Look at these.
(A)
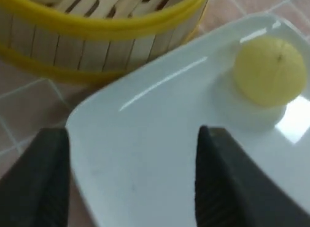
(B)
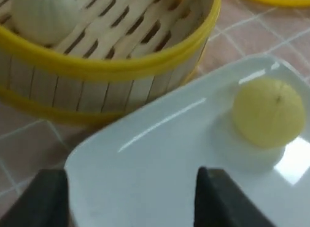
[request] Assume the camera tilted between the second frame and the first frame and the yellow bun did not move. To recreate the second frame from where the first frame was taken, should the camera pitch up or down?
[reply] up
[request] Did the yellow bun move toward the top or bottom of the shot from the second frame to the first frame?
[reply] top
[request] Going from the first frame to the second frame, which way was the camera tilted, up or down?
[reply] up
